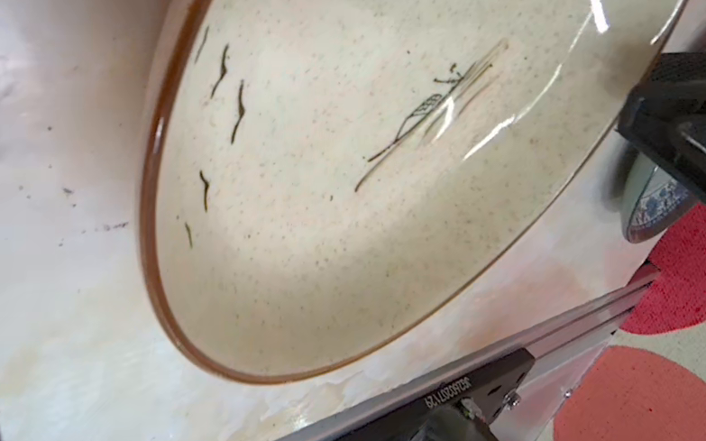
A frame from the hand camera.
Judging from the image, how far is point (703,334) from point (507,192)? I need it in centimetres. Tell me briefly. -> Going straight from point (703,334) to point (507,192) covers 48.3 centimetres.
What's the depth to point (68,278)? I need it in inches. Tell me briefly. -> In camera coordinates, point (68,278) has a depth of 5.7 inches.
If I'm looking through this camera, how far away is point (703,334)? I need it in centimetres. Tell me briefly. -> The range from the camera to point (703,334) is 62.8 centimetres.
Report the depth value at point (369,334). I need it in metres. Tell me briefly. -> Looking through the camera, point (369,334) is about 0.197 metres away.
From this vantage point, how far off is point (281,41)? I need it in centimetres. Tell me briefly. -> Relative to the camera, point (281,41) sits at a depth of 13.5 centimetres.
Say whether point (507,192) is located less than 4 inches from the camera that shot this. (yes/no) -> no
